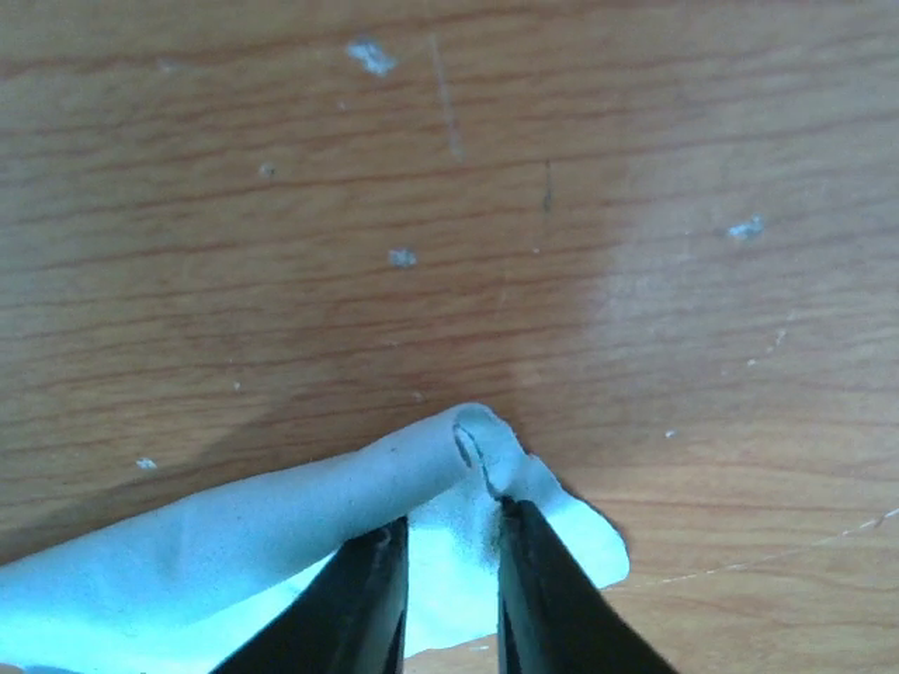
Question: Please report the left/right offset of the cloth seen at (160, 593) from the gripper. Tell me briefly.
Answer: 56 millimeters to the left to line up with the cloth seen at (160, 593).

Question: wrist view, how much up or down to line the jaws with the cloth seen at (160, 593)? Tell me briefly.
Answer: Around 18 millimeters down, I think.

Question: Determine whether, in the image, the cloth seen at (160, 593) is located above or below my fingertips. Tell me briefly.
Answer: The cloth seen at (160, 593) appears below the fingertips in the image.

